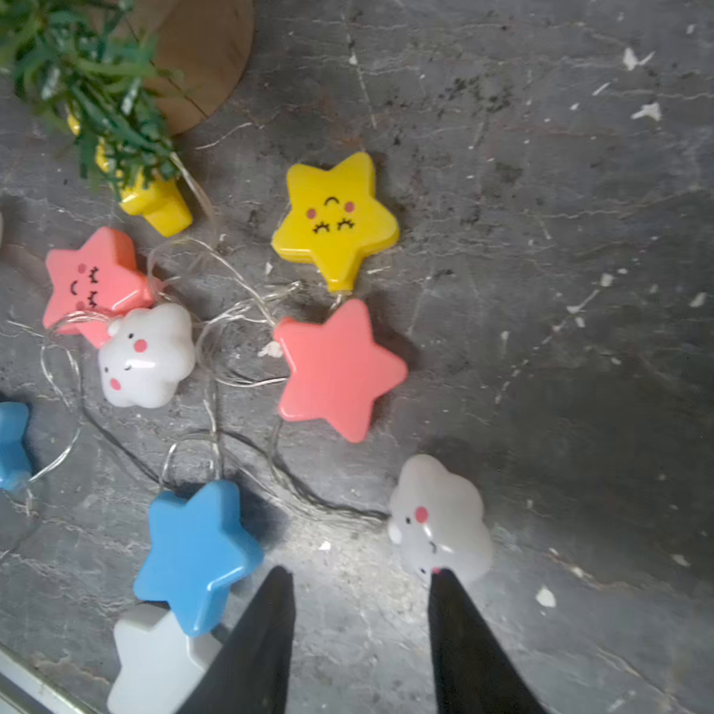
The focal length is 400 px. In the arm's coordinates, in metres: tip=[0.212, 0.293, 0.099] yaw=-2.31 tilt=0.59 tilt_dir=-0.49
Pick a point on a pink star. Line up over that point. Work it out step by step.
Pink star: at (345, 370)
Going straight down, the gripper lands at: (396, 509)
Gap right in the picture ≈ -0.022 m
Gap up in the picture ≈ 0.053 m
Picture right, in the arm's axes = (cos(yaw), sin(yaw)) = (cos(-2.31), sin(-2.31)) = (-0.674, -0.739)
Picture up, in the arm's axes = (-sin(yaw), cos(yaw)) = (0.739, -0.674)
Move = gap right * picture right + gap up * picture up = -0.022 * (-0.674, -0.739) + 0.053 * (0.739, -0.674) = (0.054, -0.019) m
New position = tip + move = (0.212, 0.293) + (0.054, -0.019) = (0.266, 0.274) m
Length of the move = sqrt(0.054^2 + (-0.019)^2) = 0.057 m
Lined up before the move (within 0.02 m)? 0.057 >= 0.02, so no
